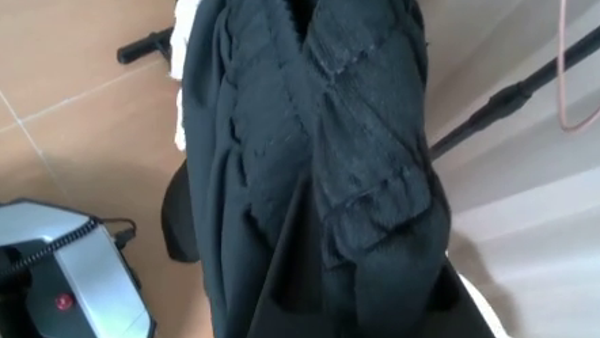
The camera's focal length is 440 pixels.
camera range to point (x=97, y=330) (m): 0.806
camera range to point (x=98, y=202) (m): 1.125
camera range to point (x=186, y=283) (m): 1.127
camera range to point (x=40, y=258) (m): 0.828
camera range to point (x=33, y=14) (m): 1.232
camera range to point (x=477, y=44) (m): 0.901
